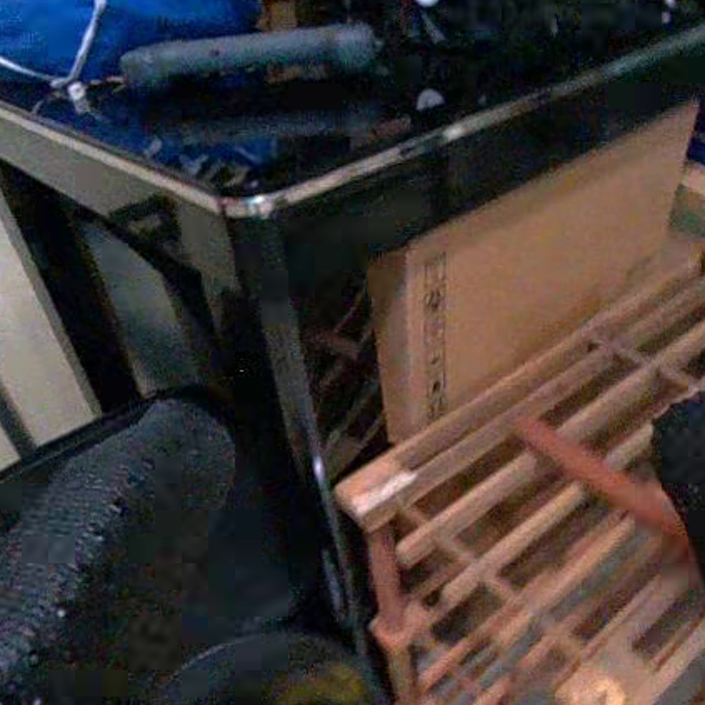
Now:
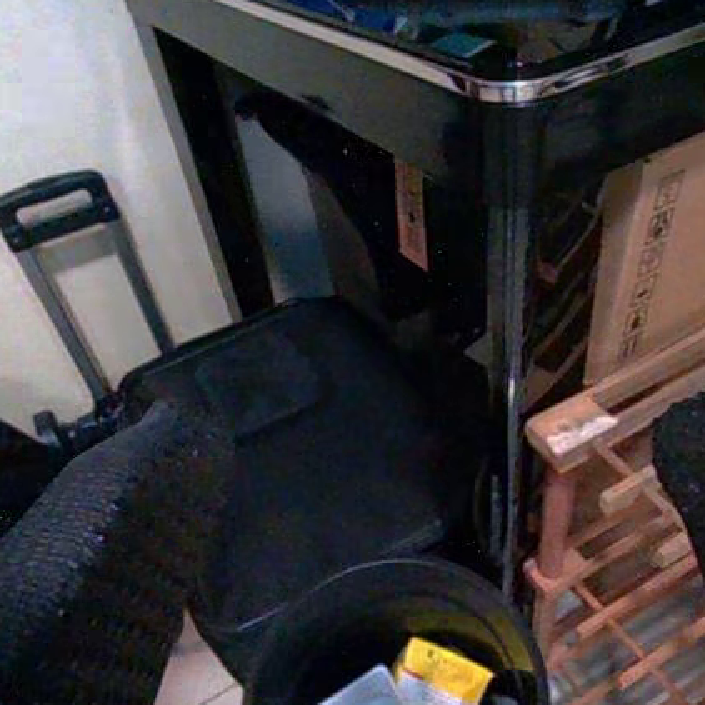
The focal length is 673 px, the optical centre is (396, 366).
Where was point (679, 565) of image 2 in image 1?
[509, 602]
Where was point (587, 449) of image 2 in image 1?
[392, 506]
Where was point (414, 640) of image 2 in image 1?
out of view
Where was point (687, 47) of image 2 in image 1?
[408, 159]
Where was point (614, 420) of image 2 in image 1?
[412, 477]
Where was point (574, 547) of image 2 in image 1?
[417, 600]
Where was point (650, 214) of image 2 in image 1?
[423, 292]
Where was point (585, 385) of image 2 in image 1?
[388, 448]
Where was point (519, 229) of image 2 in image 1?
[285, 319]
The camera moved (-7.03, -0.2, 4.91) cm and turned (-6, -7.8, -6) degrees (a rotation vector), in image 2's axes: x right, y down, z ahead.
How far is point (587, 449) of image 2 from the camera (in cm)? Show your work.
Same point in image 1: (392, 506)
Lens distortion: small
Corrected for the turn = (392, 506) rotated by (6, 7.8, 6) degrees = (472, 438)
Parallax in x = 472 - 587 = -115 px
Pixels from centre = 472 - 396 = 76 px
Depth = (focal length × move right - pixels from centre × move ahead) / parallax = (673 × (-7.03) - 76 × 4.91) / (-115) = (-4731.19 - 373.16) / (-115) = -5104.35 / (-115) = 44.4 cm
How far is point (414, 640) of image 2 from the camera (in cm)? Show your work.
Same point in image 1: out of view, so can't triangulate
Depth by eye ≈ 67.1 cm
